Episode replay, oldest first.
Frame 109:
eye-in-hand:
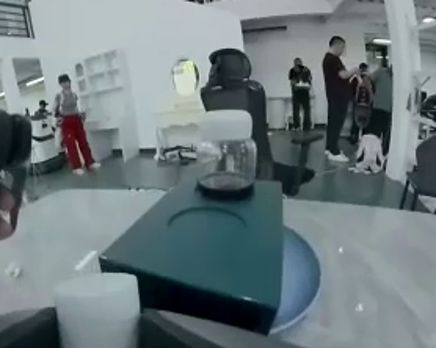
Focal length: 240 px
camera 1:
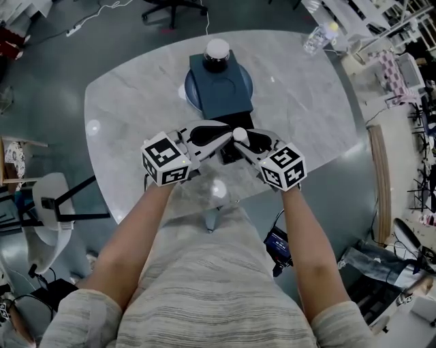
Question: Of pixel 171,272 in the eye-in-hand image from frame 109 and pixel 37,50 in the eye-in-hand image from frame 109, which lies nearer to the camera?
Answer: pixel 171,272 in the eye-in-hand image from frame 109

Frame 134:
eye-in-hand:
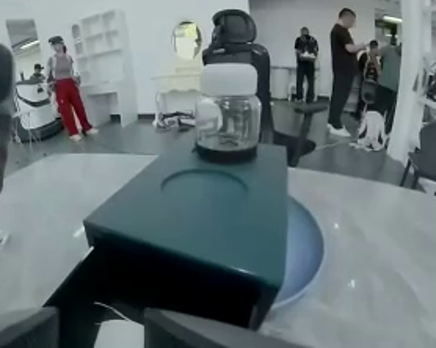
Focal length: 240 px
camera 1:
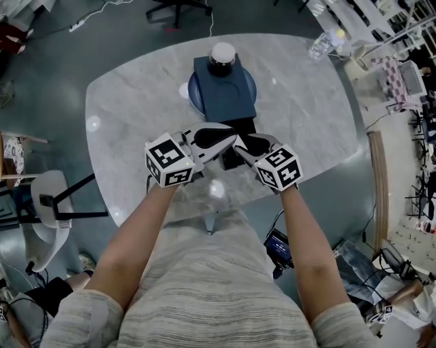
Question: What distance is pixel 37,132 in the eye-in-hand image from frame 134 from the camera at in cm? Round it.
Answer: 305

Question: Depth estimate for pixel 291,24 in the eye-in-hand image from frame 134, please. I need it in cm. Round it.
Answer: 493

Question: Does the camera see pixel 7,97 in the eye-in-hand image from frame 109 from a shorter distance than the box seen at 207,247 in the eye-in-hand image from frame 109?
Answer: no

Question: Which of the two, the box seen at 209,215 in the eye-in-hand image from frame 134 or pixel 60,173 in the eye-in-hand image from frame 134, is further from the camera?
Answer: pixel 60,173 in the eye-in-hand image from frame 134

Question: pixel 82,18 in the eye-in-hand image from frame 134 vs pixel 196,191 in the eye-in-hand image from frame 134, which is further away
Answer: pixel 82,18 in the eye-in-hand image from frame 134

